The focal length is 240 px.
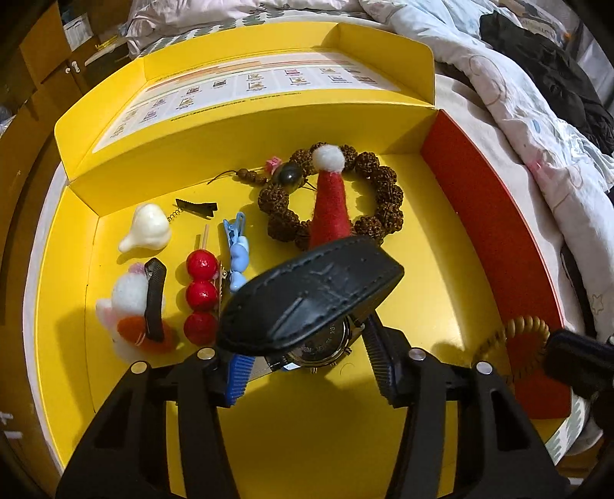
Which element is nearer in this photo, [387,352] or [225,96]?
[387,352]

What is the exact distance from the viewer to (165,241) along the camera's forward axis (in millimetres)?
136

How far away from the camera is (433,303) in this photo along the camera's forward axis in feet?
0.434

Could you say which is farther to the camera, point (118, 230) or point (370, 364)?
point (118, 230)

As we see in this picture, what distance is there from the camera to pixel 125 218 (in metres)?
0.161

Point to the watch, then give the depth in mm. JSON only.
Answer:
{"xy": [311, 291], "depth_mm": 51}

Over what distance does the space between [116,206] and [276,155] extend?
0.153 meters

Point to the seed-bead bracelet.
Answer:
(388, 192)

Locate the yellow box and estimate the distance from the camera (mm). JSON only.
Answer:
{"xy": [345, 422], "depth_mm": 103}

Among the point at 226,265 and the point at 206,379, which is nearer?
the point at 206,379

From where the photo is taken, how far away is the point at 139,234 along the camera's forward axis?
12.4cm

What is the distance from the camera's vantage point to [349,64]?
0.682 ft

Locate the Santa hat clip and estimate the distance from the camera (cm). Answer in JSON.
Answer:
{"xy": [330, 215], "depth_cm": 10.0}

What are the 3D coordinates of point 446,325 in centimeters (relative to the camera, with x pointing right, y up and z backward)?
(8.6, -4.7, -12.6)

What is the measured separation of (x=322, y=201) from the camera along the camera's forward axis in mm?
102

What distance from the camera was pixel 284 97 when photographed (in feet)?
0.475

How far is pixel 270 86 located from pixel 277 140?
5.4 centimetres

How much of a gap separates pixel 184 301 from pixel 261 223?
0.072 metres

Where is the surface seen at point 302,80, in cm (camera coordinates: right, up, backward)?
(-0.5, 14.7, -16.7)

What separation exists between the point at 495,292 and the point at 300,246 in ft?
0.477

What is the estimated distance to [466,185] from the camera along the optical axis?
147 millimetres
